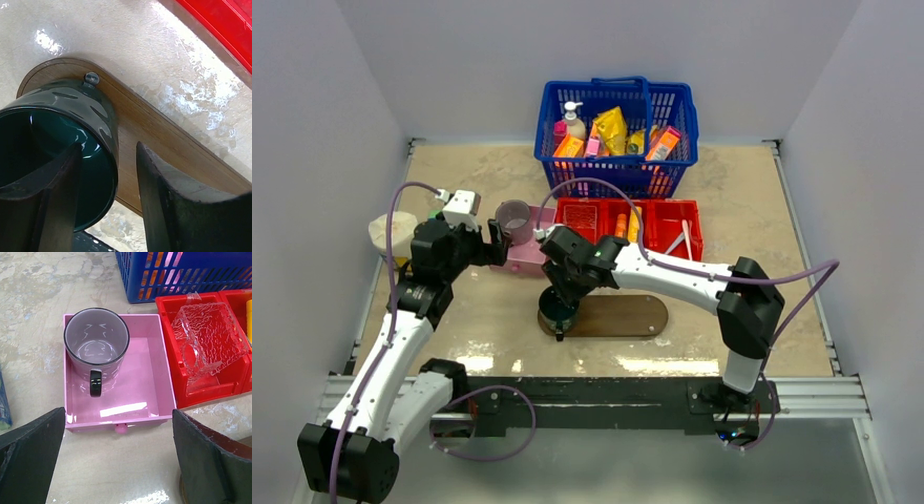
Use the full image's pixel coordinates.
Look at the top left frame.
[request] Distance of the cup located at (70, 102) from the lens, in centimeters?
[reply] 13.1
[request] Quick one: is the cup located at (70, 102) leftward of the tool tip? Answer yes or no.
[reply] Yes
